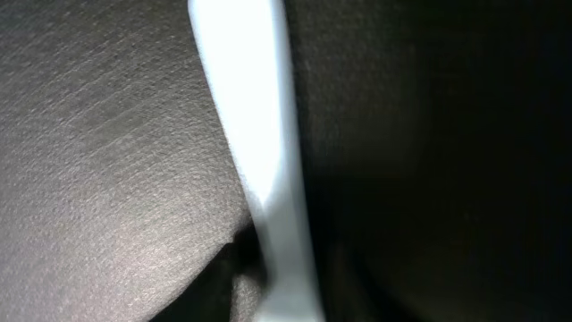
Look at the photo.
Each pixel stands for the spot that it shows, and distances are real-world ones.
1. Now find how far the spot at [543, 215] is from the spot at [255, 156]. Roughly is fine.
About 9 cm.
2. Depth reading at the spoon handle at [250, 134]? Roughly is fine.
About 9 cm.
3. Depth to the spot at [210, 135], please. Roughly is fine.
About 9 cm.
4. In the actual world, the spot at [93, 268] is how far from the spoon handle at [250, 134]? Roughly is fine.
About 8 cm.
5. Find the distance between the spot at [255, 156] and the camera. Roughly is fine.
About 9 cm.
